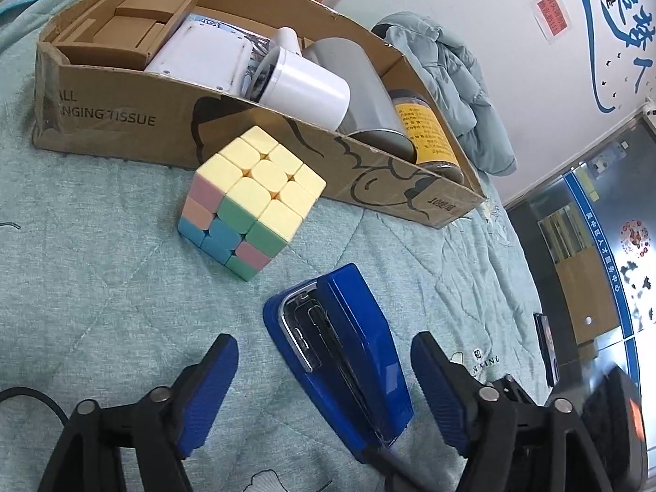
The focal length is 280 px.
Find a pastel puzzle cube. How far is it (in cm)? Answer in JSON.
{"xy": [253, 201], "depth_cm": 13.5}
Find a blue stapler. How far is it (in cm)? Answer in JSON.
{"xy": [346, 355], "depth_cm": 15.8}
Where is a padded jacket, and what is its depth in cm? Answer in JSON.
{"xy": [456, 78], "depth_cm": 51.4}
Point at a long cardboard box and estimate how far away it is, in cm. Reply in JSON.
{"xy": [138, 119], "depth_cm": 12.8}
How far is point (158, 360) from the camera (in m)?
0.122
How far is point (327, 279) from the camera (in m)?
0.153
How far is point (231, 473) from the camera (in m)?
0.114
